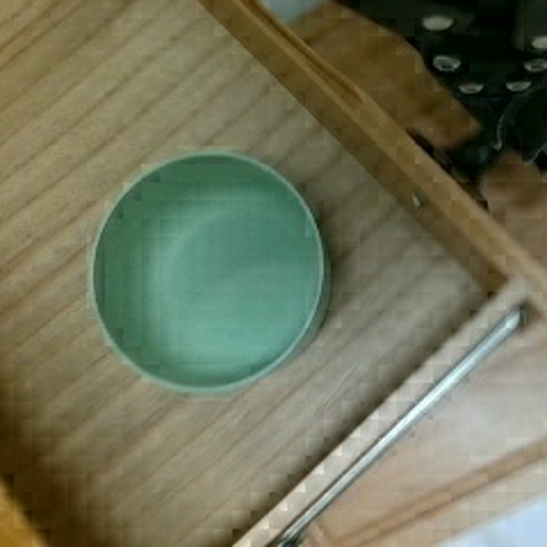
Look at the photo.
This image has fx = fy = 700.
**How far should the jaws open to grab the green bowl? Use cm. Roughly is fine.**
12

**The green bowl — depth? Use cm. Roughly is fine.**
38

